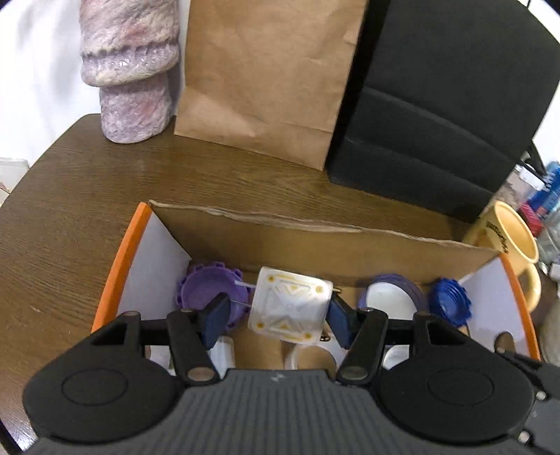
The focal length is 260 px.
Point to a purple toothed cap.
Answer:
[210,294]

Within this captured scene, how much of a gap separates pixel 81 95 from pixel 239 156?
1.174ft

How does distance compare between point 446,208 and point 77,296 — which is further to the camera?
point 446,208

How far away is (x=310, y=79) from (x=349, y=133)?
2.92 inches

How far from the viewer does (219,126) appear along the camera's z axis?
30.4cm

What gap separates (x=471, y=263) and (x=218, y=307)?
0.792ft

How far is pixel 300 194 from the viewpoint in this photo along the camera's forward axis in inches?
11.36

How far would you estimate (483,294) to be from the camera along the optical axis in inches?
8.08

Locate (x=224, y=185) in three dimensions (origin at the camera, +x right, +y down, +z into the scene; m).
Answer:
(-0.058, -0.052, 0.277)

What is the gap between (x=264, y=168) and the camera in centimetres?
30.5

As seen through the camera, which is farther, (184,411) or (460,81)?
(460,81)

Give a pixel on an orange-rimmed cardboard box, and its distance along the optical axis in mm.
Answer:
(133, 245), 133 mm

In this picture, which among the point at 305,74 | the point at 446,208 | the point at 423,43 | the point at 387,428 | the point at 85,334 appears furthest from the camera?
the point at 446,208

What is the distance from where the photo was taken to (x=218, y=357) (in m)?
0.148

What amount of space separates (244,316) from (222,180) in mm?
158

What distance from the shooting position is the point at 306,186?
0.299 m

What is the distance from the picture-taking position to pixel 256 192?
27.8 centimetres

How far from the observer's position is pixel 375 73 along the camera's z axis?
0.209 metres

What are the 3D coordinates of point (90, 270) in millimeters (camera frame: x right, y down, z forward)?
(-164, 32, 184)
